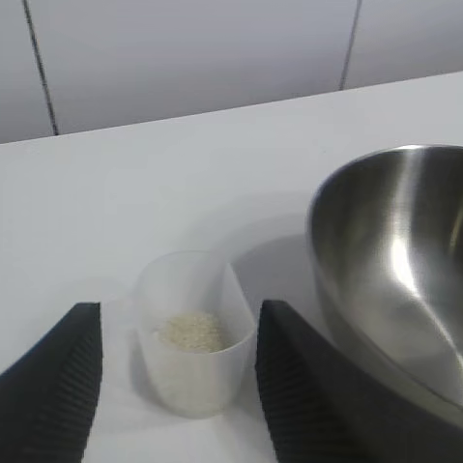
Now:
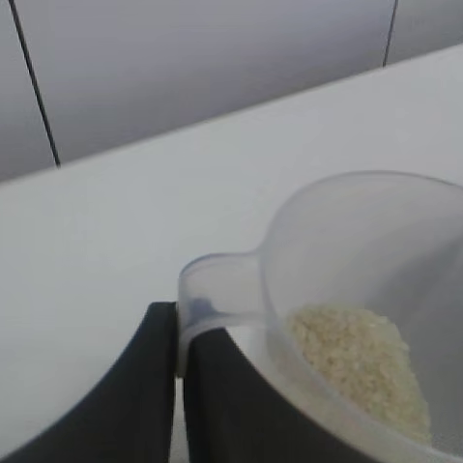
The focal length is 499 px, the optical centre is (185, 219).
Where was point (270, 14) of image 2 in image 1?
[245, 39]
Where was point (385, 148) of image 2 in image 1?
[294, 164]
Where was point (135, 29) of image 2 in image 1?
[129, 41]
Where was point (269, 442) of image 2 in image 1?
on the gripper
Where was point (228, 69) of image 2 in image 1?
[207, 79]
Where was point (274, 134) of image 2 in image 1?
[215, 142]
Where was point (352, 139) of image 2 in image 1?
[272, 154]
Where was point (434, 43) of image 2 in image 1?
[397, 75]
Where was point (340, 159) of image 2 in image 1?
[257, 168]
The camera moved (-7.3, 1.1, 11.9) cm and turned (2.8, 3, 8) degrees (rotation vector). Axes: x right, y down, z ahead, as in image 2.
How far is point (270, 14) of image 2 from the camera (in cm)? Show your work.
In image 1: (245, 39)
Lens distortion: small
Without the rotation = (245, 39) rotated by (-2.8, -3, -8) degrees = (195, 62)
Parallax in x = 195 - 270 = -75 px
Pixels from centre = 195 - 185 = 10 px
Depth = (focal length · move right - pixels from centre · move ahead) / parallax = (499 · (-7.3) - 10 · 11.9) / (-75) = (-3642.7 - 119) / (-75) = -3761.7 / (-75) = 50.2 cm
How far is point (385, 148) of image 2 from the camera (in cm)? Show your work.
In image 1: (294, 164)
Lens distortion: small
Without the rotation = (294, 164) rotated by (-2.8, -3, -8) degrees = (260, 176)
Parallax in x = 260 - 385 = -125 px
Pixels from centre = 260 - 185 = 75 px
Depth = (focal length · move right - pixels from centre · move ahead) / parallax = (499 · (-7.3) - 75 · 11.9) / (-125) = (-3642.7 - 892.5) / (-125) = -4535.2 / (-125) = 36.3 cm
